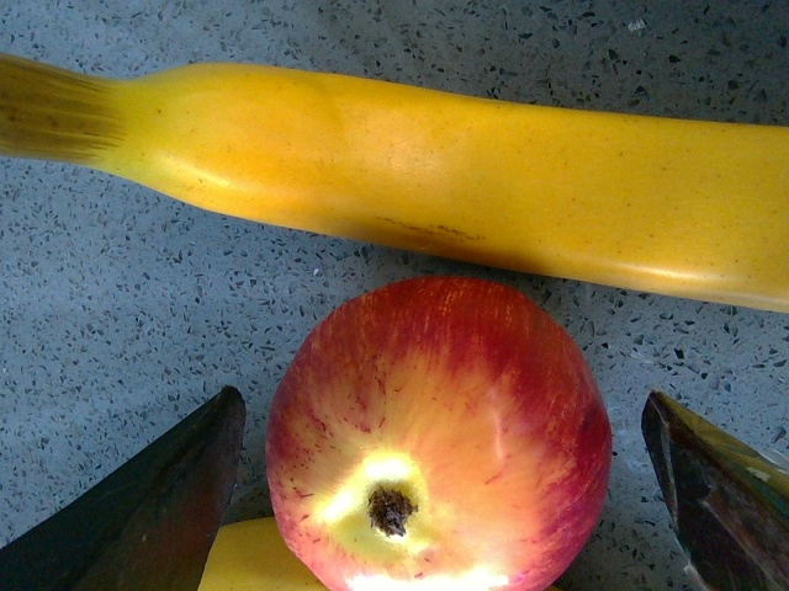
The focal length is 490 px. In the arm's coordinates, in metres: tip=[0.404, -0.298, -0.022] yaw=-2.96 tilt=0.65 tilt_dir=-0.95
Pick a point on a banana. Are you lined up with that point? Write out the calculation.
Banana: pixel (650, 203)
Where the gripper would land if lowered vertically: (436, 405)
Offset right in the picture ≈ 0.042 m
Offset up in the picture ≈ 0.042 m
Picture right, in the arm's axes = (cos(yaw), sin(yaw)) = (cos(-2.96), sin(-2.96)) = (-0.984, -0.181)
Picture up, in the arm's axes = (-sin(yaw), cos(yaw)) = (0.181, -0.984)
Move = offset right * picture right + offset up * picture up = 0.042 * (-0.984, -0.181) + 0.042 * (0.181, -0.984) = (-0.034, -0.049) m
New position = tip + move = (0.404, -0.298) + (-0.034, -0.049) = (0.370, -0.347) m
Distance to move = sqrt((-0.034)^2 + (-0.049)^2) = 0.060 m
Lined up (within 0.02 m)? 0.060 >= 0.02, so no
